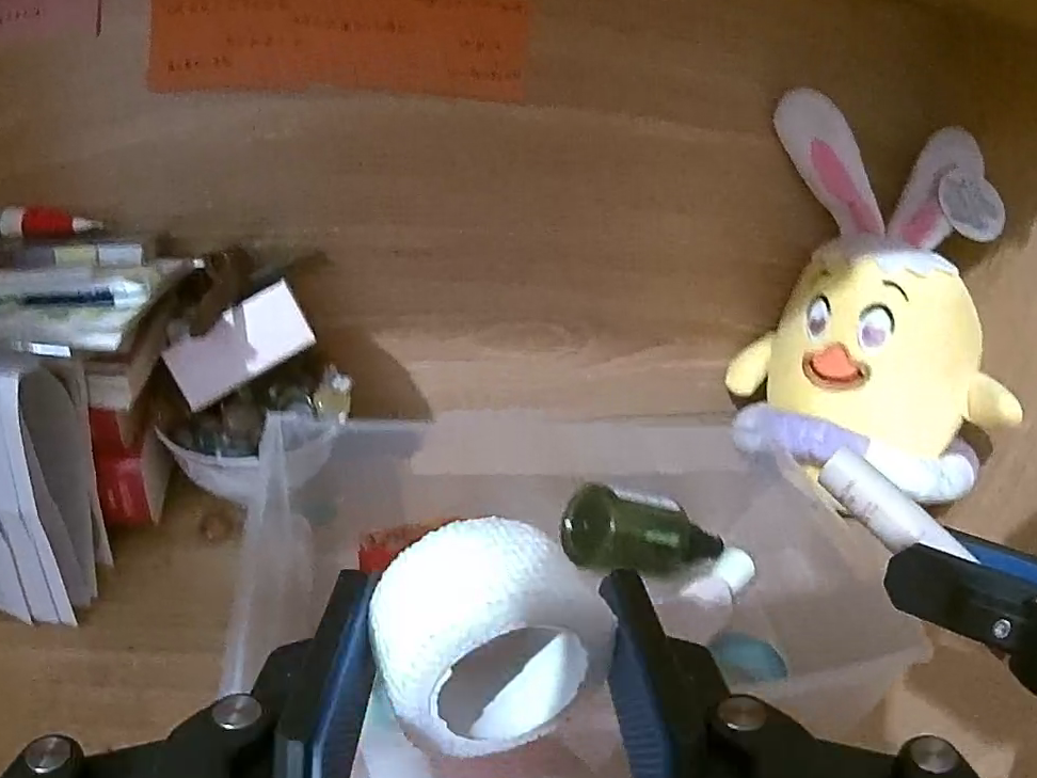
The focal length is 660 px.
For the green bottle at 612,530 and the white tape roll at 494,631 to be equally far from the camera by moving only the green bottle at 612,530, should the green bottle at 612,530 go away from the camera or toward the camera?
toward the camera
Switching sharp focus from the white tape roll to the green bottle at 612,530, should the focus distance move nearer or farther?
farther
